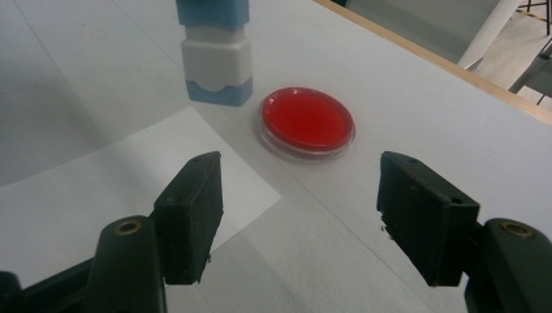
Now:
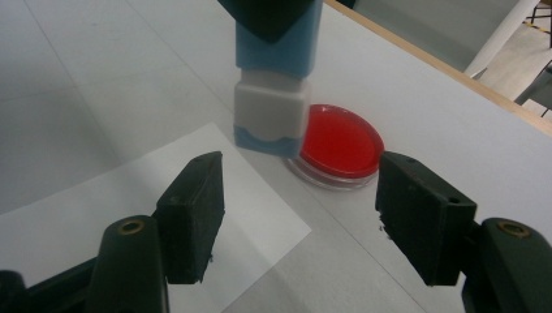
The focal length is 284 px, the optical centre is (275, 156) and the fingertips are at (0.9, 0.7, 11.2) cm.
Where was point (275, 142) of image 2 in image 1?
[220, 91]
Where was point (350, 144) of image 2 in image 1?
[322, 121]
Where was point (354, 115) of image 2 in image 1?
[327, 96]
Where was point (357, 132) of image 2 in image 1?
[329, 111]
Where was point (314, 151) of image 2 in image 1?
[286, 129]
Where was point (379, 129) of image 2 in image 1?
[352, 109]
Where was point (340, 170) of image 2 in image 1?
[311, 143]
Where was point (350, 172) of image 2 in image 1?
[322, 145]
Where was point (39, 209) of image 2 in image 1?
[29, 186]
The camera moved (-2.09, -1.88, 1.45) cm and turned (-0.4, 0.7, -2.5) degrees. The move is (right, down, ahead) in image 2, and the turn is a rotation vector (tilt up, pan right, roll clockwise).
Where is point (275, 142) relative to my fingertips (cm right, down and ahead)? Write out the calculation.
In image 1: (220, 91)
Lens distortion: small
With the camera's turn undone = (220, 91) rotated by (0.4, -0.7, 2.5) degrees = (219, 86)
Shift in x = 219 - 275 = -56 px
Pixels from centre = 219 - 275 = -56 px
Depth = (focal length * move right - pixels from centre * move ahead) / shift = (284 * (-2.09) - (-56) * 1.45) / (-56) = (-593.56 - (-81.2)) / (-56) = -512.36 / (-56) = 9.1 cm
Right of the camera = (x - centre x) * depth / focal length = (275 - 275) * 9.1 / 284 = 0.0 cm
Down from the camera = (y - centre y) * depth / focal length = (142 - 156) * 9.1 / 284 = -0.4 cm
Offset = (right, down, depth) - fingertips = (0.0, -0.4, 9.1) - (0.9, 0.7, 11.2) = (-0.9, -1.1, -2.1) cm
Between the fingers? maybe
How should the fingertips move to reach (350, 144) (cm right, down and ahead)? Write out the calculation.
In image 1: (322, 121)
Lens distortion: small
With the camera's turn undone = (322, 121) rotated by (0.4, -0.7, 2.5) degrees = (320, 121)
Shift in x = 320 - 350 = -30 px
Pixels from centre = 320 - 275 = 45 px
Depth = (focal length * move right - pixels from centre * move ahead) / shift = (284 * (-2.09) - 45 * 1.45) / (-30) = (-593.56 - 65.25) / (-30) = -658.81 / (-30) = 22.0 cm
Right of the camera = (x - centre x) * depth / focal length = (350 - 275) * 22.0 / 284 = 5.8 cm
Down from the camera = (y - centre y) * depth / focal length = (144 - 156) * 22.0 / 284 = -0.9 cm
Offset = (right, down, depth) - fingertips = (5.8, -0.9, 22.0) - (0.9, 0.7, 11.2) = (4.9, -1.6, 10.8) cm
Between the fingers? no
